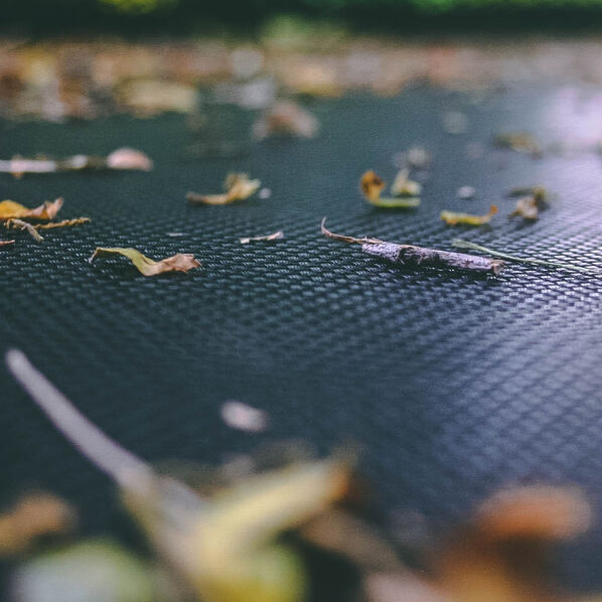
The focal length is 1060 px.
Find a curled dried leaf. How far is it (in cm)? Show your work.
Location: (147, 262)
Edge pixels: (91, 253), (200, 267)
Size in the image = sqrt((200 - 91)**2 + (267 - 253)**2) = 110 px
True size ~ 2.2 cm
Depth = focal length * true size / size in the image = 1060 * 2.2 / 110 = 21.2 cm
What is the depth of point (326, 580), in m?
0.112
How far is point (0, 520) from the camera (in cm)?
12.0
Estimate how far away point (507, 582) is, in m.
0.111
